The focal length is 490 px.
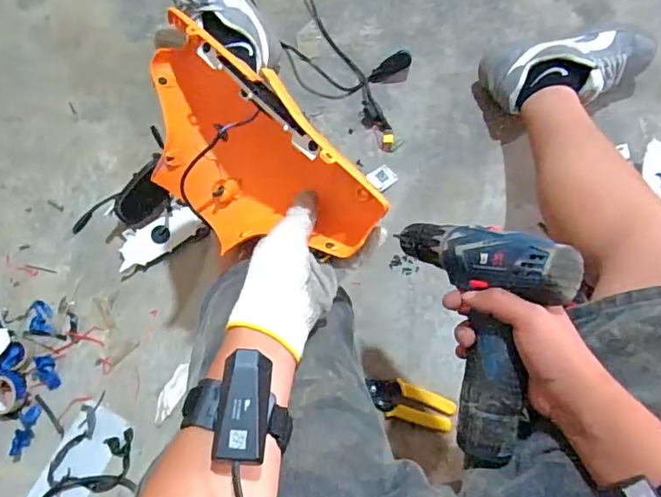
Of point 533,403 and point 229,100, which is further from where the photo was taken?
point 229,100

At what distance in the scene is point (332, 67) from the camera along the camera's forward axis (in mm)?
838

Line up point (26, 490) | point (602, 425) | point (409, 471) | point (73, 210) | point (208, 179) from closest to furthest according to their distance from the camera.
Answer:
point (602, 425) → point (409, 471) → point (208, 179) → point (26, 490) → point (73, 210)

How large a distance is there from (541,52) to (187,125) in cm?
53.8

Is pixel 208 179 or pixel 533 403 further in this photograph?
pixel 208 179

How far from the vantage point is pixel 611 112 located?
828 millimetres

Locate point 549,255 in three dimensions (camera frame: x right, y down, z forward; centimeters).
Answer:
(17.1, 0.6, 39.0)

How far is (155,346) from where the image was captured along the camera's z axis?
72.0 cm

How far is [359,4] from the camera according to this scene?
871 mm

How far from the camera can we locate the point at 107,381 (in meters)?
0.711

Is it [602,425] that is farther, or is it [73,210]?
[73,210]

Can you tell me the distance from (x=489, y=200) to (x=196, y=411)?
1.901 feet

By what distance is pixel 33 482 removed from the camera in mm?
674

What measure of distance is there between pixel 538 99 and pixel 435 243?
37.7 centimetres

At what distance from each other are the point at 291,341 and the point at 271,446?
90 millimetres

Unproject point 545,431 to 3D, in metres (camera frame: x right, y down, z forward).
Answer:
(0.178, 0.151, 0.418)

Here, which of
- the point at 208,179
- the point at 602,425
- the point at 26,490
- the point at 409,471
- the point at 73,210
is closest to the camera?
the point at 602,425

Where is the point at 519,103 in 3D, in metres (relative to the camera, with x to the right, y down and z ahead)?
(0.288, -0.221, 0.758)

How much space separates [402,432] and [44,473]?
498 mm

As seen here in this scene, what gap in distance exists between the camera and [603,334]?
17.46 inches

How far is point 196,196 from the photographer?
0.517 metres

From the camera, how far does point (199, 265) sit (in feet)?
2.427

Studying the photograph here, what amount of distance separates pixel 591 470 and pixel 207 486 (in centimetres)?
28.0
